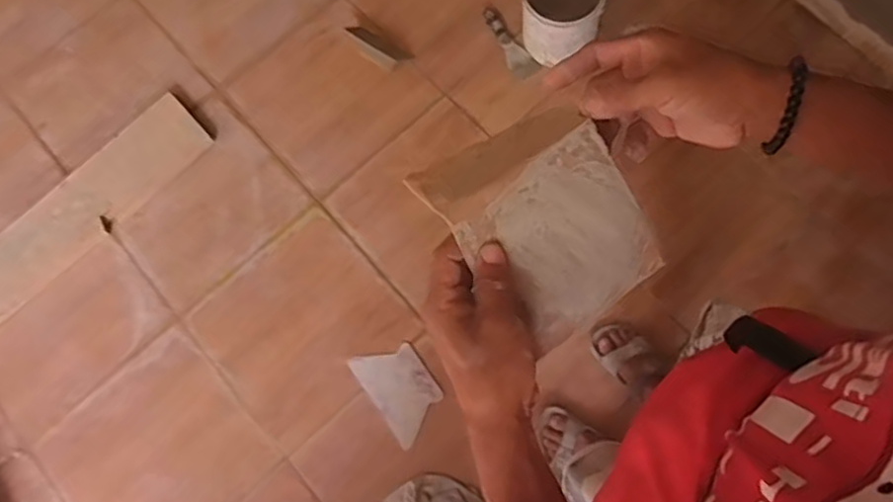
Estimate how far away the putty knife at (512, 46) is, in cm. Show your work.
Edges: (482, 12), (532, 75)
True span parallel to the image plane ≈ 19.7 cm
Span in pixels = √((532 - 482)² + (75 - 12)²) = 80 px
Focal length ≈ 660 px
Depth = focal length × true span / span in pixels = 660 × 19.7 / 80 = 162.5 cm
